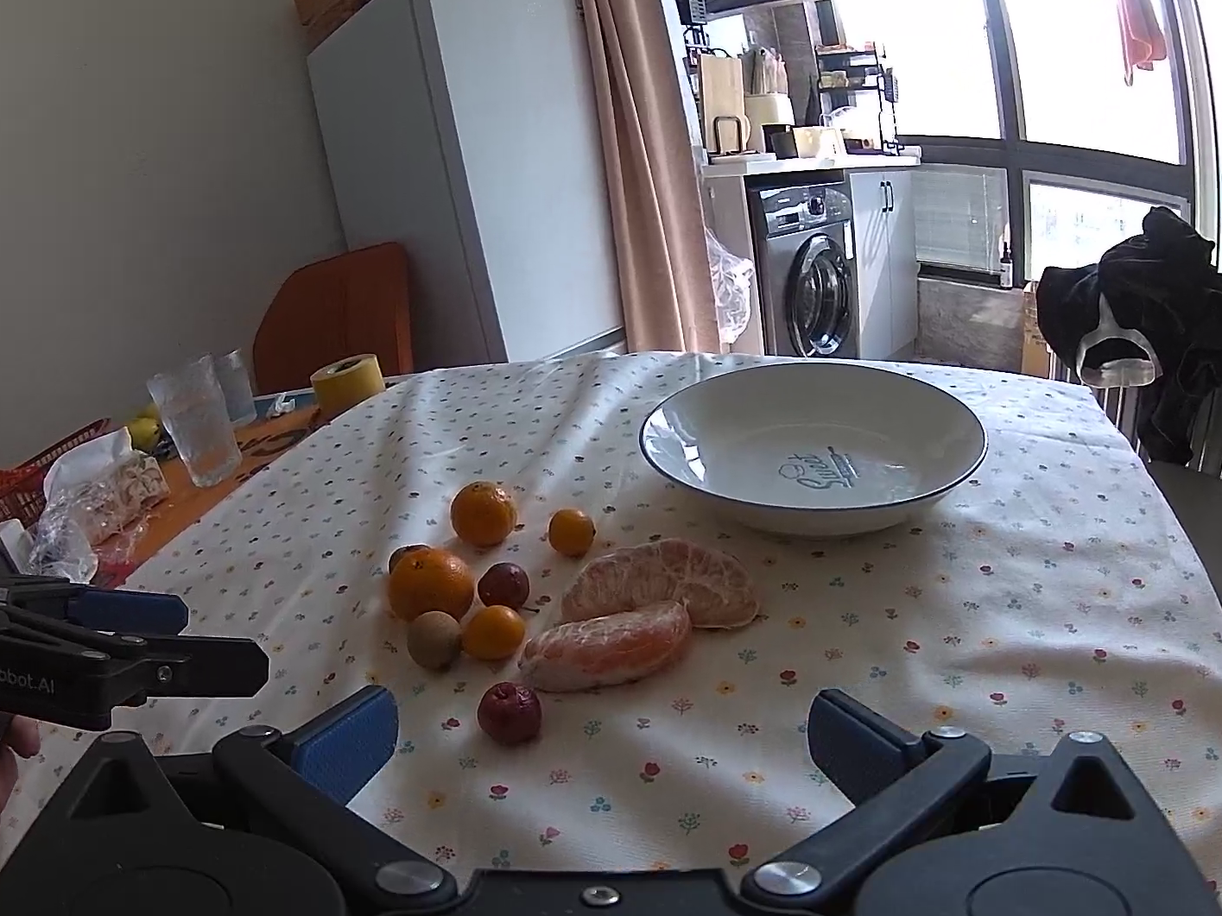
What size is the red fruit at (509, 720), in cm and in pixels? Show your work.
Actual size ≈ 2.5 cm
Edges: (509, 683), (509, 745)
Size in pixels = 745 − 683 = 62 px
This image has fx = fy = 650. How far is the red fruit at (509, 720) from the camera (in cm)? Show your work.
Depth = focal length × actual size ÷ size in pixels = 650 × 2.5 ÷ 62 = 26.2 cm
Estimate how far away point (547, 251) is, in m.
1.16
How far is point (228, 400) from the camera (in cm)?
71.1
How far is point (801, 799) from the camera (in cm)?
19.7
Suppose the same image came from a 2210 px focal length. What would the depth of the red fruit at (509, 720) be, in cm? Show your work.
Depth = focal length × actual size ÷ size in pixels = 2210 × 2.5 ÷ 62 = 89.1 cm
